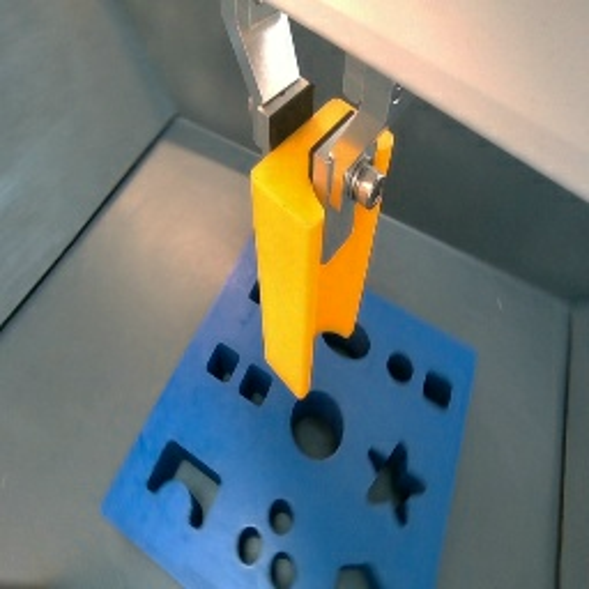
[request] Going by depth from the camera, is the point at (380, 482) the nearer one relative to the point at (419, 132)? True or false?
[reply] true
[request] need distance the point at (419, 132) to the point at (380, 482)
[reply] 0.27 m
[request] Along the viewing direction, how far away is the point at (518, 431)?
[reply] 0.34 m
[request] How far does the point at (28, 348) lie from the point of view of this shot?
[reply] 0.36 m
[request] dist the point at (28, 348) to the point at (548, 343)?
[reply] 0.54 m
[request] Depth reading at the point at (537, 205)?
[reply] 0.36 m
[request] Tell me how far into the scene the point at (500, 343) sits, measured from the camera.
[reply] 0.38 m
